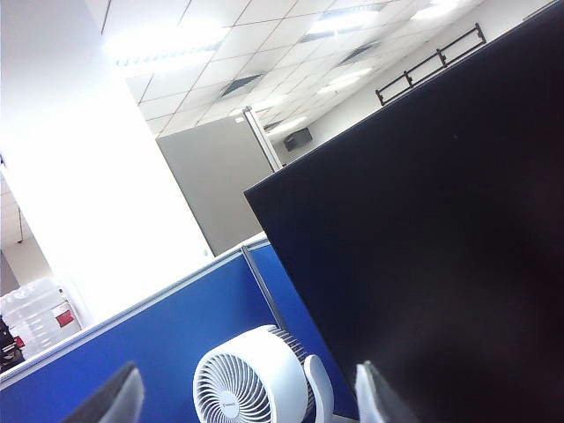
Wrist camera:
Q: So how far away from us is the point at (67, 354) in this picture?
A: 0.73 m.
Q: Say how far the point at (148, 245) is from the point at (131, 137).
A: 0.49 m.
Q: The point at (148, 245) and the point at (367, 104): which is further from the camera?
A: The point at (367, 104).
